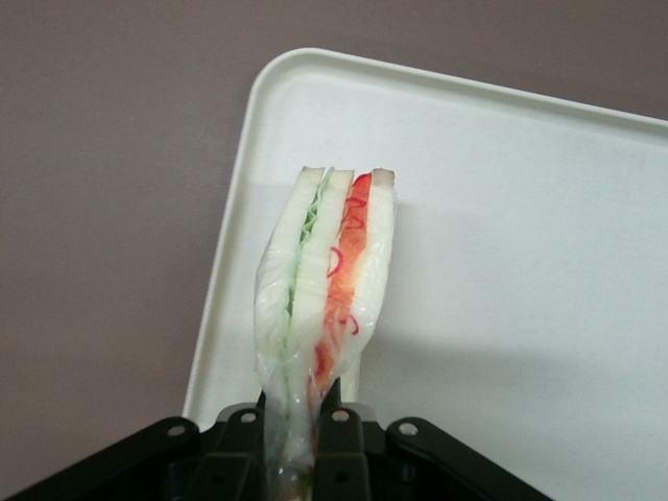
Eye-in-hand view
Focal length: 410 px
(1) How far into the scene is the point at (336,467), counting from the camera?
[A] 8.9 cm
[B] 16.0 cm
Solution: A
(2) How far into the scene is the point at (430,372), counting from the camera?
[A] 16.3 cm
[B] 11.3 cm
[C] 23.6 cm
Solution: C
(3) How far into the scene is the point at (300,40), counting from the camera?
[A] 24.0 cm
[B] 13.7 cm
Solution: A
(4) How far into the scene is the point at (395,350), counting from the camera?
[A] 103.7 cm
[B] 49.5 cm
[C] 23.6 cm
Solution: C
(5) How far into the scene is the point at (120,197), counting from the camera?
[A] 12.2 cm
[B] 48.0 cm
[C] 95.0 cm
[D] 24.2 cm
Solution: D
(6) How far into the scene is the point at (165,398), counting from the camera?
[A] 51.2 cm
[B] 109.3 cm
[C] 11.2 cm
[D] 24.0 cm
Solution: D
